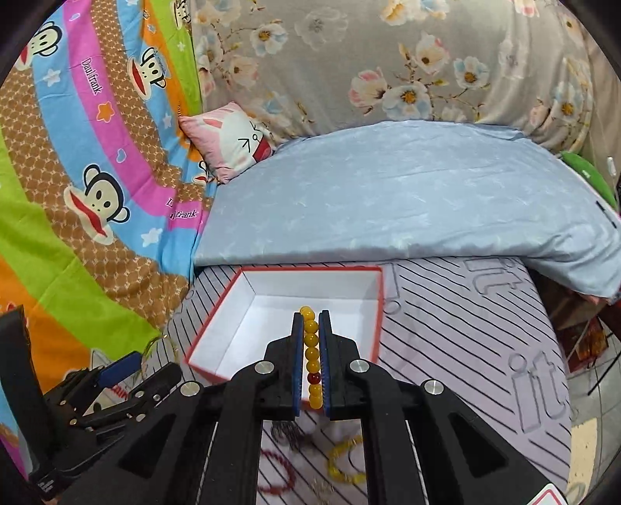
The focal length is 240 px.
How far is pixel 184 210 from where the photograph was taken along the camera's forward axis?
0.625 metres

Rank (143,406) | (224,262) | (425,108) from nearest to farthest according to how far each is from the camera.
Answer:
(143,406), (224,262), (425,108)

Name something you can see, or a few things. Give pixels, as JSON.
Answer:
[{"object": "yellow bead bracelet", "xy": [311, 340]}]

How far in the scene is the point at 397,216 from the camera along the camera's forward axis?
0.433 meters

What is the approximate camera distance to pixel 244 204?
65.6 centimetres

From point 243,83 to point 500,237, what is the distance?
44.71 inches

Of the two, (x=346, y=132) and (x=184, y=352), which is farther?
(x=346, y=132)

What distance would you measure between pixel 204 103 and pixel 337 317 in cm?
106.7

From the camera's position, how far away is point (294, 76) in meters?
0.805

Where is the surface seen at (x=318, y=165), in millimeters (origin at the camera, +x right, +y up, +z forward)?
(22, 315, 750)

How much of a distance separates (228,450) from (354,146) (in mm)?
942

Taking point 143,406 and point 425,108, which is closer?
point 143,406

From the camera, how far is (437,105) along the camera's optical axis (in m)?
0.776

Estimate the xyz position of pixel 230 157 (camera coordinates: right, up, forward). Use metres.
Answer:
(-0.327, 0.415, 0.864)

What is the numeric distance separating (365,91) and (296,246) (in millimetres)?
828

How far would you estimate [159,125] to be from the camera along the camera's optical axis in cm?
59.2

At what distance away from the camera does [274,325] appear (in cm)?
35.9

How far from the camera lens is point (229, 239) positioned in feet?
1.729
